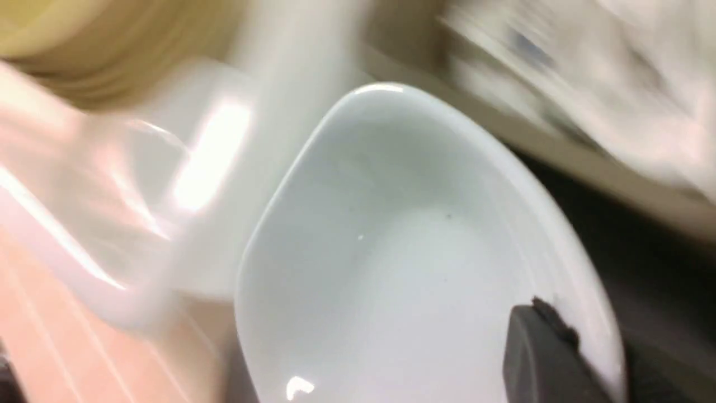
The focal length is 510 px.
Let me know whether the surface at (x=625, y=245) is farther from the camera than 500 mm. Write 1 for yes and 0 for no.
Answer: 0
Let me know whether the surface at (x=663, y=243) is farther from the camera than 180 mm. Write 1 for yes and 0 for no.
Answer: 1
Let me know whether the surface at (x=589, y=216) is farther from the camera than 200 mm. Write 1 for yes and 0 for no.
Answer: 1
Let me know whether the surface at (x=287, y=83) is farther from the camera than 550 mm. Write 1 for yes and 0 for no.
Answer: 0
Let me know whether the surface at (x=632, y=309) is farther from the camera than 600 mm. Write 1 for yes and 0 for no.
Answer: 0
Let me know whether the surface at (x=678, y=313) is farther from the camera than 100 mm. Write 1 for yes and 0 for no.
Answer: 1
